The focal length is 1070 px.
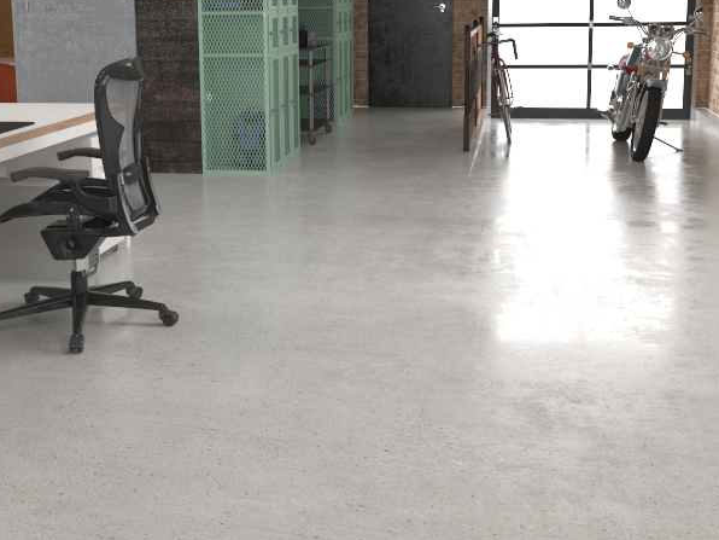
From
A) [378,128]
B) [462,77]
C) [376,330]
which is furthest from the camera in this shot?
[462,77]

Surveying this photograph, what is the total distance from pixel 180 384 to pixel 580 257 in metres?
2.50

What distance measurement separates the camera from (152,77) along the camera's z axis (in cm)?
788

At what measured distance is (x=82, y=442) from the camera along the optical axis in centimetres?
322

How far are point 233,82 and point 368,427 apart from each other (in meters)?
5.29

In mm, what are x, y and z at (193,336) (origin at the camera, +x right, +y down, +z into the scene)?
(-653, 260, 4208)

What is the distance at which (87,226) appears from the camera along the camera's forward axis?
4169 mm

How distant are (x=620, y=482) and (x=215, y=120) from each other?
5.48 meters

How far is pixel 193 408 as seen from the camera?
3.48 m

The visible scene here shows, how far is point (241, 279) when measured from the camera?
5035 mm

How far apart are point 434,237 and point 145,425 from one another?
2849 millimetres

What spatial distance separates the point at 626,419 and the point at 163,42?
5.38m

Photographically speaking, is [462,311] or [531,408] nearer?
[531,408]

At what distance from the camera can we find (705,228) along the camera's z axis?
6.09 meters

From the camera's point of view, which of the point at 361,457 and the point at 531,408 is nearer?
the point at 361,457

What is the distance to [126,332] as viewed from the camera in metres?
4.25

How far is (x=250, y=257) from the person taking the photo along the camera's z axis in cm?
545

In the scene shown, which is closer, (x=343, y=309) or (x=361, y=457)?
(x=361, y=457)

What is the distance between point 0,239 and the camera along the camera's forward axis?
5.01m

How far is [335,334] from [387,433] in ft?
3.22

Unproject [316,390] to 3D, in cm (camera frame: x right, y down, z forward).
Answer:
(-15, 40, 364)

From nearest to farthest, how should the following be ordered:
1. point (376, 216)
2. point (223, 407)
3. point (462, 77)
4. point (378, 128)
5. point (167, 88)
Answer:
point (223, 407) → point (376, 216) → point (167, 88) → point (378, 128) → point (462, 77)

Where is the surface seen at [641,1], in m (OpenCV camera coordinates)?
(3.17, -3.02, 12.03)
